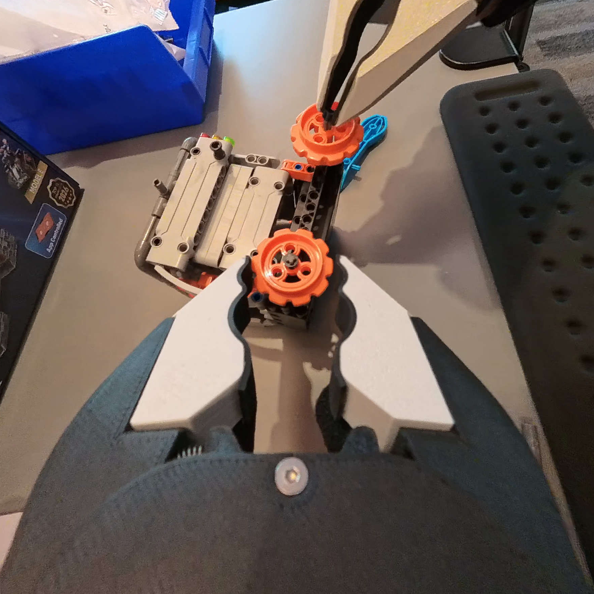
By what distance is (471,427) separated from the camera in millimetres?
62

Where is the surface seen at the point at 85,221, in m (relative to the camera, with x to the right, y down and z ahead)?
(-0.237, -0.086, 0.298)

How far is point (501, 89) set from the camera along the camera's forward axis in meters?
0.24

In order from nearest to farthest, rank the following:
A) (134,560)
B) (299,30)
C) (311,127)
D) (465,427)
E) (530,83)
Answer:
1. (134,560)
2. (465,427)
3. (311,127)
4. (530,83)
5. (299,30)

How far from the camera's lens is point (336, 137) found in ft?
0.48

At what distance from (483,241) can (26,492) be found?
1.332ft

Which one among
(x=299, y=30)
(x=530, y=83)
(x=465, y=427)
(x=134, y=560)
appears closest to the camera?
(x=134, y=560)

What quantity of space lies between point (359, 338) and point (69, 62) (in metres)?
0.36

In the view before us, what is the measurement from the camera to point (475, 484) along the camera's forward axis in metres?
0.05

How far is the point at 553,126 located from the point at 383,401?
0.963ft

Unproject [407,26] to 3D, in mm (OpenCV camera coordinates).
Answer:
(44, -107, 104)

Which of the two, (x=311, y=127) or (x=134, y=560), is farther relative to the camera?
(x=311, y=127)

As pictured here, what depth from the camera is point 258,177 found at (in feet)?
0.54

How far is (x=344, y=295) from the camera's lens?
103 mm

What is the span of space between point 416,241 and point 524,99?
0.16m

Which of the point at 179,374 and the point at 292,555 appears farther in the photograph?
the point at 179,374

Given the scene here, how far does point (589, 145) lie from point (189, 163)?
29.8cm

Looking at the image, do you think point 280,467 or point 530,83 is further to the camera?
point 530,83

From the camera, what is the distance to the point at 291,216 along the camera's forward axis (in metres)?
0.17

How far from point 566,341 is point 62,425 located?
0.37 meters

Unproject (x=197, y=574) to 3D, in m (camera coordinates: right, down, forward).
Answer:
(-0.014, 0.039, 0.040)

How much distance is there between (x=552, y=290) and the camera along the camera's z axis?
0.598ft

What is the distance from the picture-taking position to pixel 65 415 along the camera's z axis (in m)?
0.23
